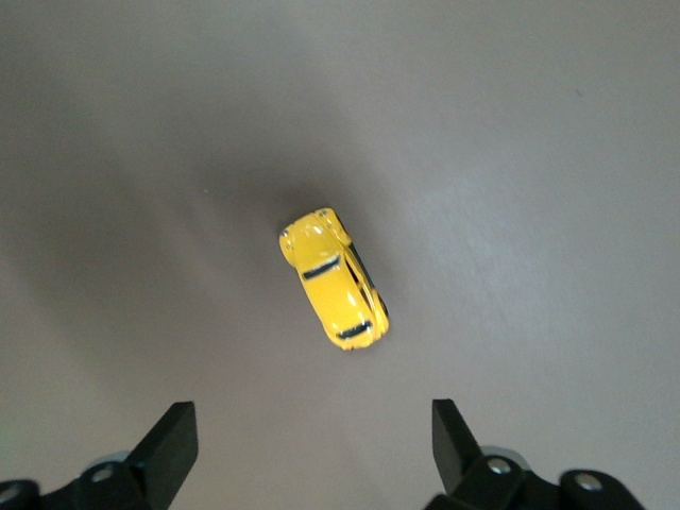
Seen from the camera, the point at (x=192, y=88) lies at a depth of 12 inches.
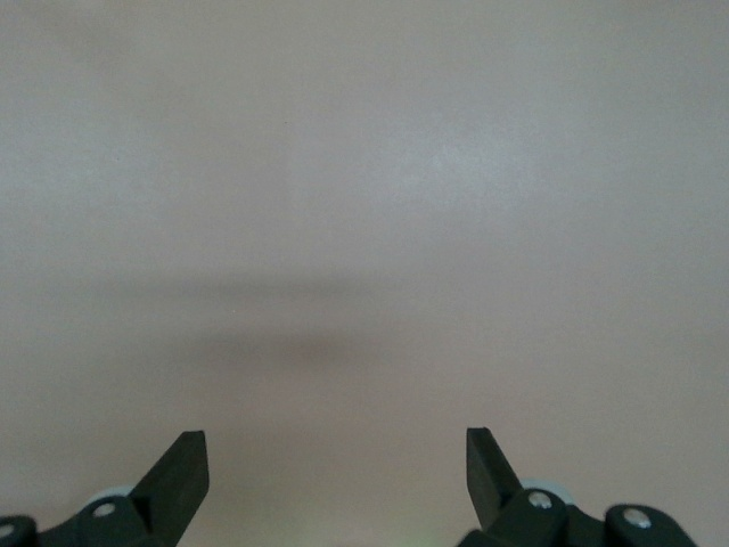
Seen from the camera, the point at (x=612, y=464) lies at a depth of 26 inches.
